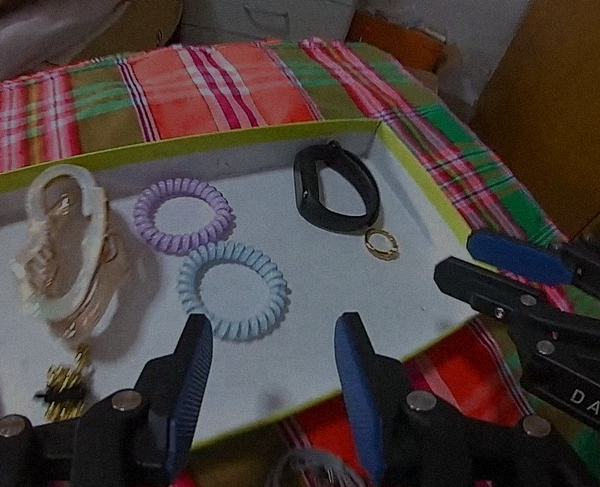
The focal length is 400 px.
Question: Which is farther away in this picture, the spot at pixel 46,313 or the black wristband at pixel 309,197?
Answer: the black wristband at pixel 309,197

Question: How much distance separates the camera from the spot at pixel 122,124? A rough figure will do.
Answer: around 0.24 m

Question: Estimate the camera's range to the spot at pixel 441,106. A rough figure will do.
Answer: around 0.38 m

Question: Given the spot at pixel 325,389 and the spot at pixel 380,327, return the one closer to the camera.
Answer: the spot at pixel 325,389

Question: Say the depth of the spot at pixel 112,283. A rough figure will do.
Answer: around 0.17 m

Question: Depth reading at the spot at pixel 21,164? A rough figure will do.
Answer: around 0.21 m

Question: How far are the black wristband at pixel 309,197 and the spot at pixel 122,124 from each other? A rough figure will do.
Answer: around 0.13 m

